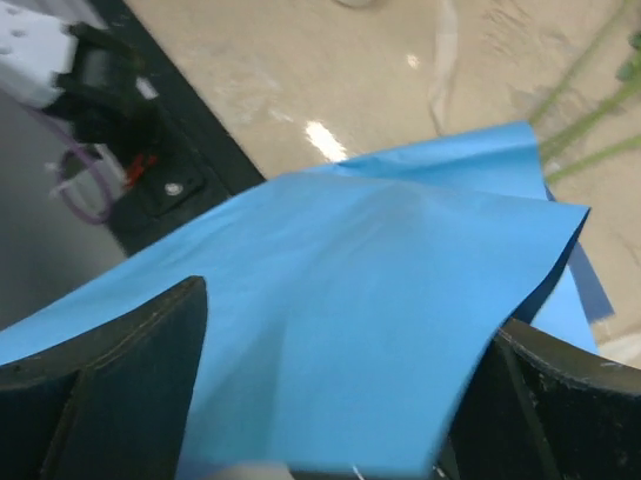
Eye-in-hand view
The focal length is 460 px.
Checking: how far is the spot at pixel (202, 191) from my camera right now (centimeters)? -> Around 50.1 centimeters.
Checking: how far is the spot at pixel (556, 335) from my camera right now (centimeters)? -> Around 42.2 centimeters.
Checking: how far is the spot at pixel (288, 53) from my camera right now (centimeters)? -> Around 53.0 centimeters.
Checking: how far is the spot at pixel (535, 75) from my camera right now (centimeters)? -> Around 49.3 centimeters.
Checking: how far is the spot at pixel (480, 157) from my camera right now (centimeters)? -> Around 42.6 centimeters.
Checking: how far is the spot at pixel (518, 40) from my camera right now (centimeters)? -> Around 50.4 centimeters.
